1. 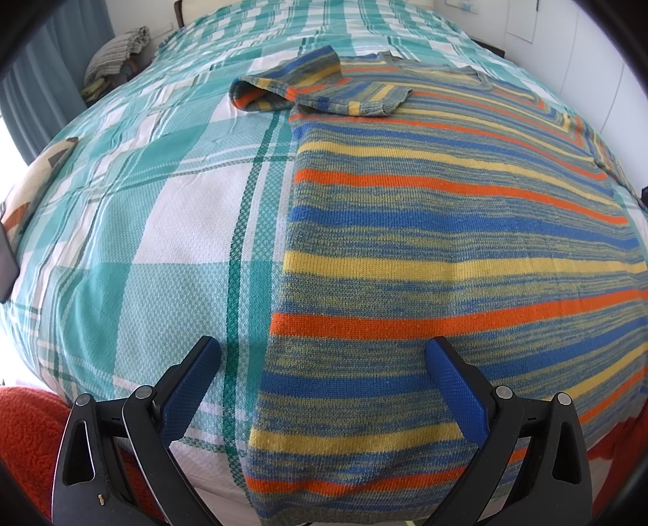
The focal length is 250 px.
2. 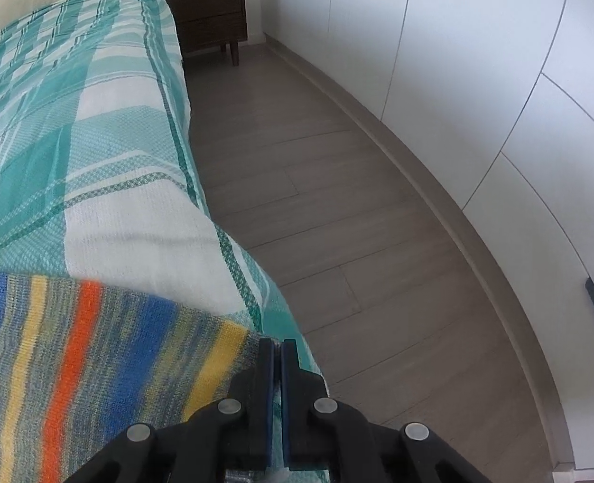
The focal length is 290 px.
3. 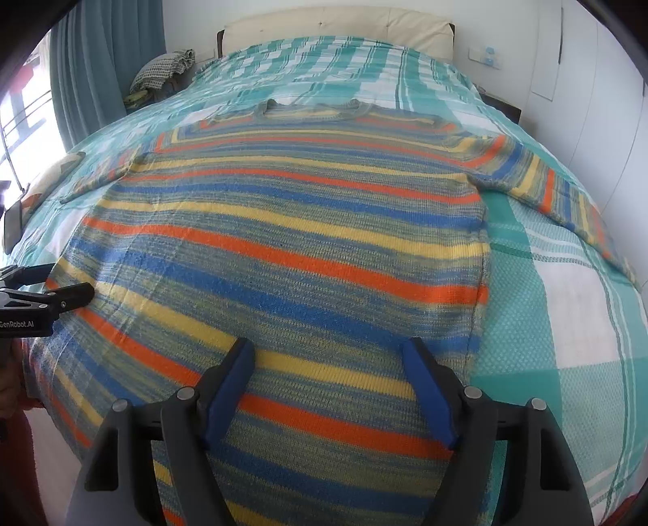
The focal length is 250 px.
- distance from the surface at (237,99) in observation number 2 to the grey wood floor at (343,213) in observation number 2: 67 cm
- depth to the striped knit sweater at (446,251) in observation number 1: 11 cm
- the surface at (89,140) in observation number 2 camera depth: 13 cm
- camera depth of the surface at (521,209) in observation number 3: 15 cm
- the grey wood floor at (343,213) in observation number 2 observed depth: 75 cm
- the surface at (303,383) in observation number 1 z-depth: 9 cm
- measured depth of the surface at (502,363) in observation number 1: 8 cm
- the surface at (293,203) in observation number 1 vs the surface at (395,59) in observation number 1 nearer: the surface at (293,203) in observation number 1
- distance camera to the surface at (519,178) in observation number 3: 18 cm
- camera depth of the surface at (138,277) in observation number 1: 12 cm
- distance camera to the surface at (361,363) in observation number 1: 9 cm
